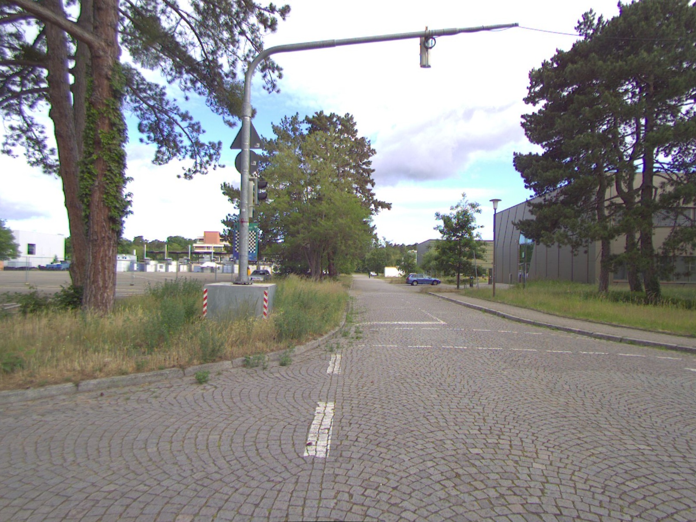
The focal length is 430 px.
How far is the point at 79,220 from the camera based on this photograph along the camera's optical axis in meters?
10.1

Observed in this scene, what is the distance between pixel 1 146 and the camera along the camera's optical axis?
1351 centimetres

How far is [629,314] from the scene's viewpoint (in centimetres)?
1401

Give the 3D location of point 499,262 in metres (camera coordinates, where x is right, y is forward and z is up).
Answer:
(21.22, 61.36, -0.20)

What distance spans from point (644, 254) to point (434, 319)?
47.9 ft

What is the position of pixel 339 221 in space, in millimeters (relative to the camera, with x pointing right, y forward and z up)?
(-739, 36605, 3237)

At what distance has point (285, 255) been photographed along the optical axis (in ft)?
144

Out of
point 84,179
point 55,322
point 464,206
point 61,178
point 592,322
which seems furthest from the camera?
point 464,206

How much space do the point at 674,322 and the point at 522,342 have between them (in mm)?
6450

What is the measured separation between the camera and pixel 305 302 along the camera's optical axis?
11359 millimetres

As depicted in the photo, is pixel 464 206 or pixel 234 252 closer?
pixel 234 252

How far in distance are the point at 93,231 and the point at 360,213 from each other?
96.2 feet

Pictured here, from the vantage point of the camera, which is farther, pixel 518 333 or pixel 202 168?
pixel 202 168

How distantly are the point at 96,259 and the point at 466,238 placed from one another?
29315mm

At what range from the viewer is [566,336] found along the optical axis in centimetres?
1054

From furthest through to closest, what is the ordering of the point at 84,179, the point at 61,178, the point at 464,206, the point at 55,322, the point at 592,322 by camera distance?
the point at 464,206 → the point at 592,322 → the point at 61,178 → the point at 84,179 → the point at 55,322

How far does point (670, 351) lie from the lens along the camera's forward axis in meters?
9.25

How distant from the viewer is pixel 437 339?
9146mm

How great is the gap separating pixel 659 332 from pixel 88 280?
1431cm

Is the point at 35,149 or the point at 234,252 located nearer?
the point at 234,252

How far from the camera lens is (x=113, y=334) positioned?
7021 millimetres

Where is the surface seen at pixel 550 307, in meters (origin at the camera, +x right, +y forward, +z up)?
(7.66, 16.65, -1.70)

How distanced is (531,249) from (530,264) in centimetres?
168
